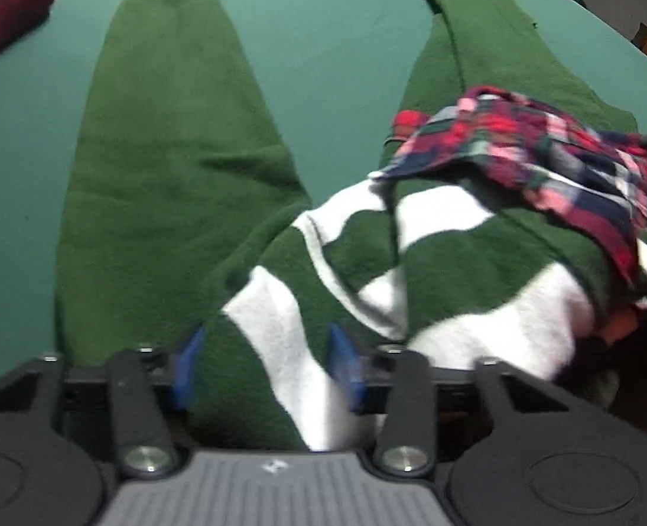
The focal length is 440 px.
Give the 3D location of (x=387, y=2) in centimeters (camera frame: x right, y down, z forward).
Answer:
(6.0, -22.1, 33.4)

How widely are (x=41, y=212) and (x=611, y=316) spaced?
0.890 ft

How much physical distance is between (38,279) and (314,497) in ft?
0.618

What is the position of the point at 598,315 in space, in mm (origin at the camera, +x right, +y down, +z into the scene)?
(99, 20, 138)

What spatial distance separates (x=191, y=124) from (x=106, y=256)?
9.2 cm

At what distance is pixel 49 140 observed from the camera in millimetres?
223

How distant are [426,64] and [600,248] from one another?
0.613 ft

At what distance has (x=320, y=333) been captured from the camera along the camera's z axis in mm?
153

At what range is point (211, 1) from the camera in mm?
294

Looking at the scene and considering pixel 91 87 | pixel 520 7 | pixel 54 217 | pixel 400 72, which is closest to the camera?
pixel 54 217

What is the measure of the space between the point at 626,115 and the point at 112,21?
0.419m

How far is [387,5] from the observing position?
0.332m

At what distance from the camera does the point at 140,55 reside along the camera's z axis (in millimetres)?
256

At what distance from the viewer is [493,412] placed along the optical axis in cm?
7.5

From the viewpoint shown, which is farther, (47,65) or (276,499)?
(47,65)

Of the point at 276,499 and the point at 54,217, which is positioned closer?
the point at 276,499

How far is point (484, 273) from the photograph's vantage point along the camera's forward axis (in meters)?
0.139

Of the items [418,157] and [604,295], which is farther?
[418,157]

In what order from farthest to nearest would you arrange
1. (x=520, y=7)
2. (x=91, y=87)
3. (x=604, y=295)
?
(x=520, y=7)
(x=91, y=87)
(x=604, y=295)

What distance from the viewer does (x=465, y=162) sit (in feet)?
0.552

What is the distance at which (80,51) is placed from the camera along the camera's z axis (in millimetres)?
260

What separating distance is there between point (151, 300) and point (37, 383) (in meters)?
0.106

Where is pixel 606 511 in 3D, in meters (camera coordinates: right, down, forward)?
(0.043, 0.038, 0.049)
